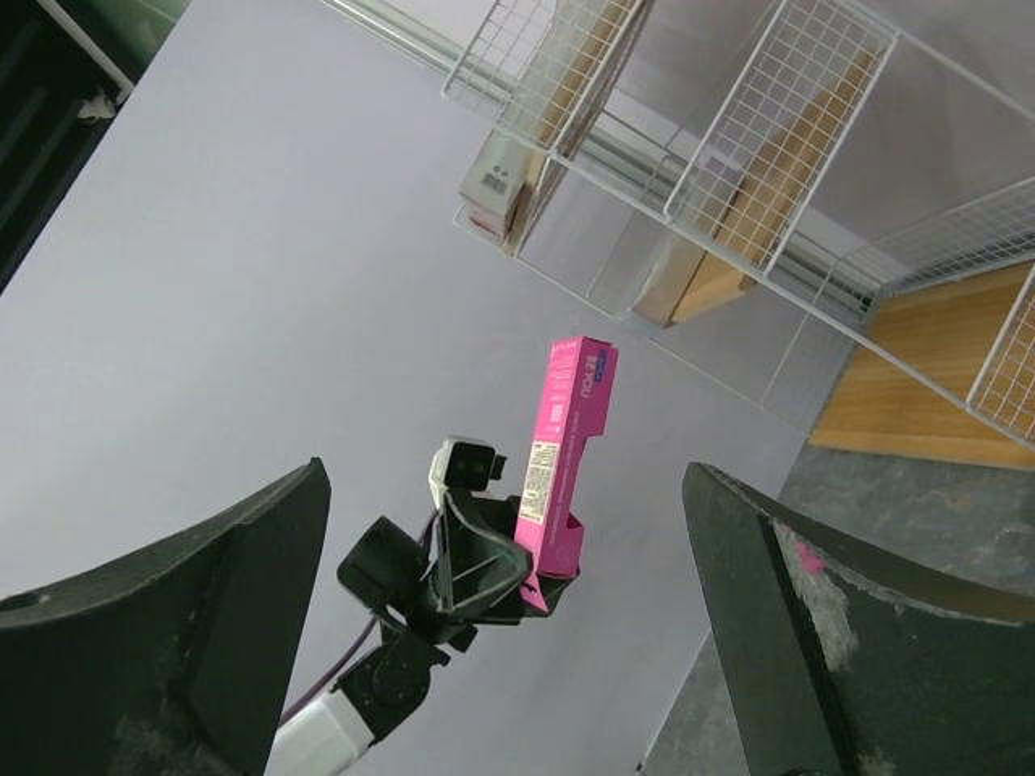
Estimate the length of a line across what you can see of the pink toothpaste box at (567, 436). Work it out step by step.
Actual span: about 18.0 cm
Opposite edges: (535, 607), (586, 338)
Apparent span = sqrt((586 - 535)^2 + (607 - 338)^2) = 274 px
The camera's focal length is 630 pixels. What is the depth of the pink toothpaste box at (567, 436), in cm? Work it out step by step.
Depth = focal length * actual span / apparent span = 630 * 18.0 / 274 = 41.4 cm
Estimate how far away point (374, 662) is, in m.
0.500
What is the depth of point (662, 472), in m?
0.799
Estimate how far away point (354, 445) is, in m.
0.773
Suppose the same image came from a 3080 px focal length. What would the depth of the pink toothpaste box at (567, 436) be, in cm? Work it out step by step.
Depth = focal length * actual span / apparent span = 3080 * 18.0 / 274 = 202.3 cm
